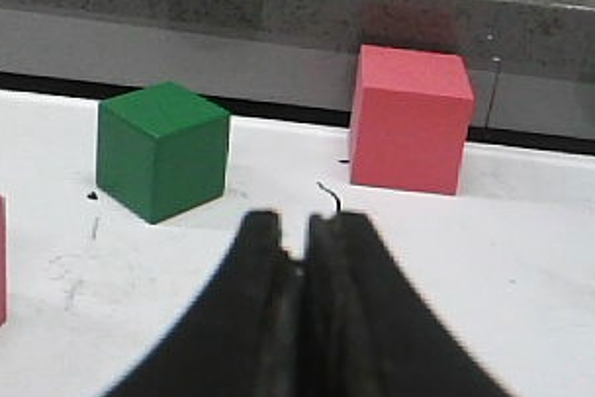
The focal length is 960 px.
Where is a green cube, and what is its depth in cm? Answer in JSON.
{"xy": [161, 133], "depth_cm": 45.2}
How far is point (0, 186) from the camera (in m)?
0.485
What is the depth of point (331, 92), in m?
0.588
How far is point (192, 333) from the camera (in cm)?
8.8
